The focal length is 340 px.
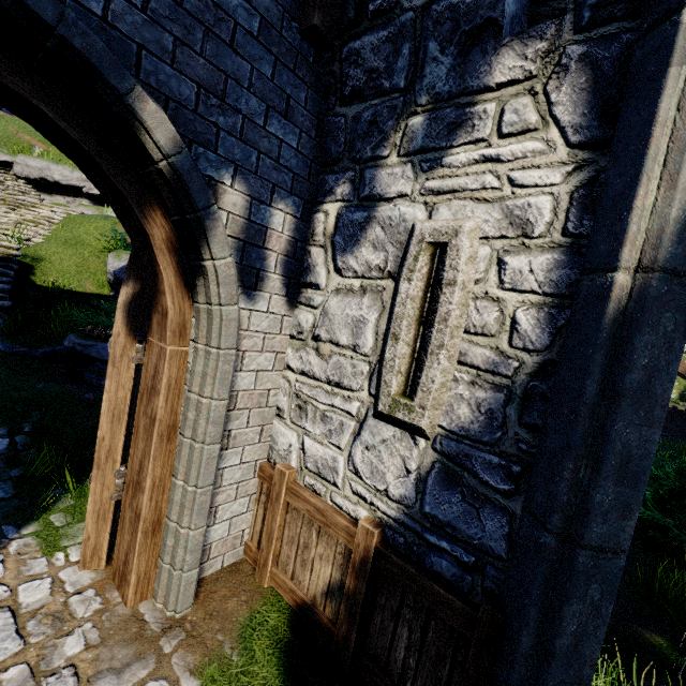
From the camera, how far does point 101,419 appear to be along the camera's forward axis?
2883mm

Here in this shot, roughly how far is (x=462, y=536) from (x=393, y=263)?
1.99 metres

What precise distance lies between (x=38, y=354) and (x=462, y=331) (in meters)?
9.74

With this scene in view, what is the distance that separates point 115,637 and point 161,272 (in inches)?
107

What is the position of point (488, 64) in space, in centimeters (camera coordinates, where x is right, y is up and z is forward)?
(96, 184, 227)

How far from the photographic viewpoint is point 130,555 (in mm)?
2803

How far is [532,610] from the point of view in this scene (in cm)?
177

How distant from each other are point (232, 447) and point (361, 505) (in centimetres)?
130

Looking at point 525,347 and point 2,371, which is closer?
point 525,347

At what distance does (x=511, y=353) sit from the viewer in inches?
83.8

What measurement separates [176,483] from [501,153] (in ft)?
11.1

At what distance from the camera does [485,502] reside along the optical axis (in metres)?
2.17

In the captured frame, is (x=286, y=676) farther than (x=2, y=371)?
No

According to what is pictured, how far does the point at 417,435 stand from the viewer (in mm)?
2488

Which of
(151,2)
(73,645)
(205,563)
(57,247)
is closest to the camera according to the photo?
(151,2)

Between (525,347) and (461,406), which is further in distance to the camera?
(461,406)

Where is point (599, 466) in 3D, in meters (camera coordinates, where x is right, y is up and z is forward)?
(1.23, -0.59, 1.64)

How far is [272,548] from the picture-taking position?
3.21 metres

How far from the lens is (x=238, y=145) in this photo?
104 inches

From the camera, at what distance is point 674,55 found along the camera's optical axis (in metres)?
1.56

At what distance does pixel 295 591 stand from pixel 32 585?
2.15 m

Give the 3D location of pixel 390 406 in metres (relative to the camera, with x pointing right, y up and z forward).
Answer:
(0.36, -0.48, 2.59)

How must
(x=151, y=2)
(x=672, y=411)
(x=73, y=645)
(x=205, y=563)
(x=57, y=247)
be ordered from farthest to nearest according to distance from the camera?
(x=672, y=411) → (x=57, y=247) → (x=205, y=563) → (x=73, y=645) → (x=151, y=2)
